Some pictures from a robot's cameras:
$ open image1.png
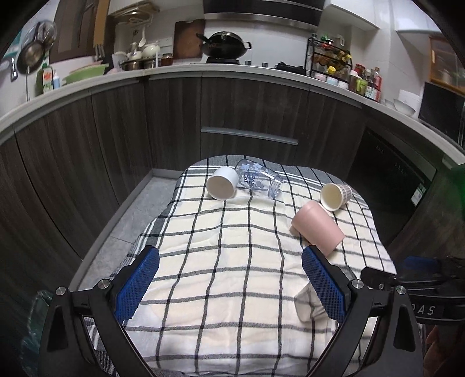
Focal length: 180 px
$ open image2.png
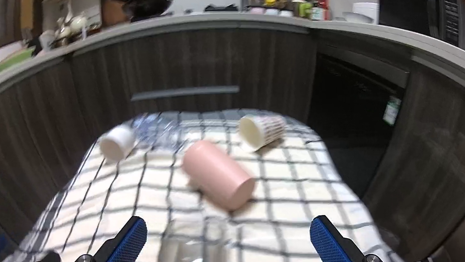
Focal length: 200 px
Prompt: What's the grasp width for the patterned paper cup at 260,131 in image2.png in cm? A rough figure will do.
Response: Close to 7 cm.

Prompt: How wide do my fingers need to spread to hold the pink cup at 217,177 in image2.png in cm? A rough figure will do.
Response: I'd estimate 7 cm.

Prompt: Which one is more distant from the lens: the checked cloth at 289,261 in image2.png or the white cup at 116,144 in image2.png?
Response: The white cup is further away.

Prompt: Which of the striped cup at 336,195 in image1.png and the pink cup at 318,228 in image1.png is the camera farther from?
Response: the striped cup

